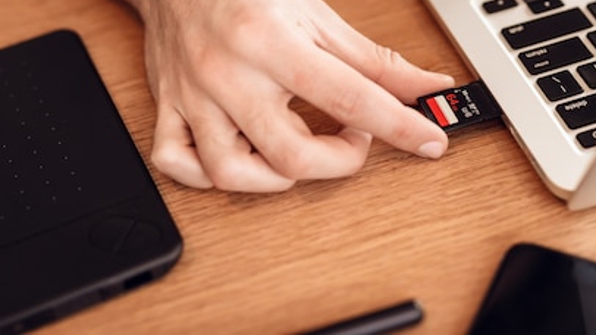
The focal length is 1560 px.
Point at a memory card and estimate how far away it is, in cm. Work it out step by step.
Location: (460, 106)
Endpoints: (419, 109), (496, 103)
Size in pixels = √((496 − 419)² + (109 − 103)²) = 77 px
True size ≈ 3.3 cm
Depth = focal length × true size ÷ size in pixels = 1560 × 3.3 ÷ 77 = 66.9 cm
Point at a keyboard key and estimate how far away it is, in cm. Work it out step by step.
Location: (546, 28)
Endpoints: (505, 38), (586, 18)
Size in pixels = √((586 − 505)² + (38 − 18)²) = 83 px
True size ≈ 3.7 cm
Depth = focal length × true size ÷ size in pixels = 1560 × 3.7 ÷ 83 = 69.5 cm
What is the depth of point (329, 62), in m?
0.645
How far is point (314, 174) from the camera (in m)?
0.638
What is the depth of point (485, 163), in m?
0.651
